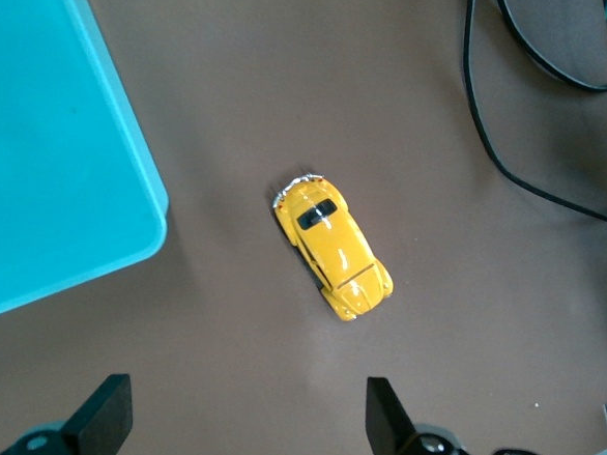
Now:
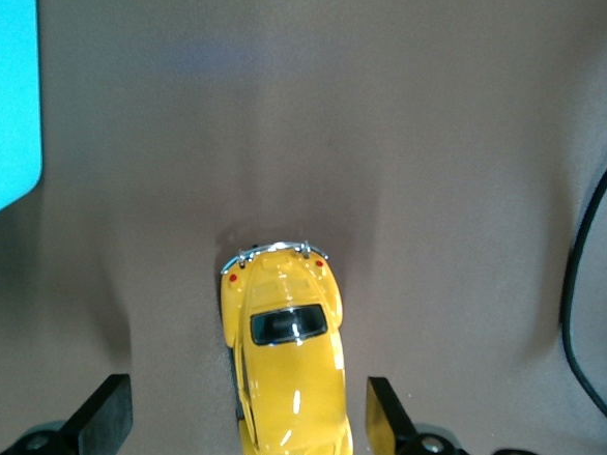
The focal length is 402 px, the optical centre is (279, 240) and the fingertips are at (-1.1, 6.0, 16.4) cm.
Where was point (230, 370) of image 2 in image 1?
[302, 260]
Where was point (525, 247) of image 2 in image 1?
[439, 120]
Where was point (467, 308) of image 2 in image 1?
[424, 171]
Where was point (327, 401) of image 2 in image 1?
[356, 246]
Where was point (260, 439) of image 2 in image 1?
[332, 283]
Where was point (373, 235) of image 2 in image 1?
[345, 154]
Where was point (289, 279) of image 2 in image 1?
[307, 194]
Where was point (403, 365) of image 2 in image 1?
[402, 222]
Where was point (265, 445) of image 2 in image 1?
[336, 284]
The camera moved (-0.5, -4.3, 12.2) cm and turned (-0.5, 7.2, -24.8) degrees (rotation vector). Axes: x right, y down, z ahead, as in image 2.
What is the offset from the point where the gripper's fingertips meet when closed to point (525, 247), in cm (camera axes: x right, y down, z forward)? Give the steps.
In image 1: (439, 120)
Lens distortion: small
Corrected for the turn = (439, 120) rotated by (0.5, -7.2, 24.8) degrees = (419, 186)
Shift in x = 419 − 525 = -106 px
Pixels from centre = 419 − 279 = 140 px
Depth = (focal length × move right − pixels from centre × move ahead) ÷ shift = (402 × (-0.5) − 140 × 12.2) ÷ (-106) = (-201 − 1708) ÷ (-106) = -1909 ÷ (-106) = 18.0 cm
Right of the camera ≈ 11.2 cm
Down from the camera ≈ 0.3 cm
Offset = (right, down, depth) − fingertips = (11.2, 0.3, 18.0) − (-1.1, 6.0, 16.4) = (12.3, -5.7, 1.6) cm
Between the fingers? no
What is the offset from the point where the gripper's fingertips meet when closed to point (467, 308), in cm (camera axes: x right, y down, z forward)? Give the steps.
In image 1: (424, 171)
Lens distortion: small
Corrected for the turn = (424, 171) rotated by (0.5, -7.2, 24.8) degrees = (386, 224)
Shift in y = 224 − 308 = -84 px
Pixels from centre = 224 − 240 = -16 px
Depth = (focal length × move down − pixels from centre × move ahead) ÷ shift = (402 × (-4.3) − (-16) × 12.2) ÷ (-84) = (-1728.6 − (-195.2)) ÷ (-84) = -1533.4 ÷ (-84) = 18.3 cm
Right of the camera = (x − centre x) × depth ÷ focal length = (467 − 279) × 18.3 ÷ 402 = 8.6 cm
Down from the camera = (y − centre y) × depth ÷ focal length = (308 − 240) × 18.3 ÷ 402 = 3.1 cm
Offset = (right, down, depth) − fingertips = (8.6, 3.1, 18.3) − (-1.1, 6.0, 16.4) = (9.7, -2.9, 1.9) cm
Between the fingers? no
